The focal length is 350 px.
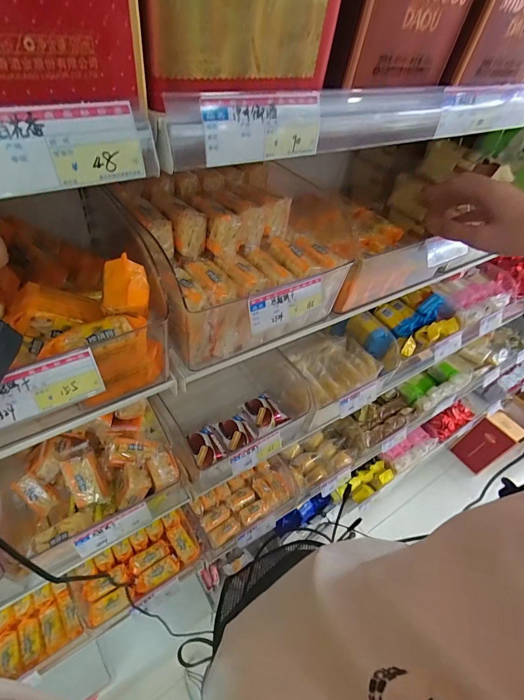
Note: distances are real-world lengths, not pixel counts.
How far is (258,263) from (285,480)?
1.973 ft

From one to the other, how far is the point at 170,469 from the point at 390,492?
155.7 centimetres

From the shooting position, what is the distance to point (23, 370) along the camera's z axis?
26.5 centimetres

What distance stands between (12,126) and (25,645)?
848 millimetres

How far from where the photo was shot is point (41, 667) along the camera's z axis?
0.56 meters

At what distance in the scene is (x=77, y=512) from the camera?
49.0 centimetres

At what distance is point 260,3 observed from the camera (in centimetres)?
23.5

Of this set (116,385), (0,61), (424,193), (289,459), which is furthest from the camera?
(289,459)

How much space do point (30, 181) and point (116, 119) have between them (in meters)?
0.06

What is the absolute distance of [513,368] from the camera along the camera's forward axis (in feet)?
5.21

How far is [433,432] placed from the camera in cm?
132.7

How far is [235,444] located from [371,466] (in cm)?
75.0

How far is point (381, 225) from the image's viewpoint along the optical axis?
651 mm

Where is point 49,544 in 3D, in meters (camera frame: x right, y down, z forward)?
(-0.307, 0.281, 0.461)

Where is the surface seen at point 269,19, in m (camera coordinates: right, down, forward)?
(0.004, -0.214, 0.245)

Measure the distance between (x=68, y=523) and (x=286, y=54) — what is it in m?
0.59

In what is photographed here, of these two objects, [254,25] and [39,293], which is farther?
[39,293]

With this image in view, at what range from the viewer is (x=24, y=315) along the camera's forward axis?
0.30 metres

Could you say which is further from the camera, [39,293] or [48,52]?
[39,293]

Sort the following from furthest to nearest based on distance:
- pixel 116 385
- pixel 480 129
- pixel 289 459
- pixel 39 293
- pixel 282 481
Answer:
pixel 289 459 → pixel 282 481 → pixel 480 129 → pixel 116 385 → pixel 39 293

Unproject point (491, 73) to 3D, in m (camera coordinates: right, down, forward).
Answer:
(0.231, -0.277, 0.392)

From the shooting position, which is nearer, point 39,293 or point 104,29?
point 104,29

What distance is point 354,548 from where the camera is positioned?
494 mm
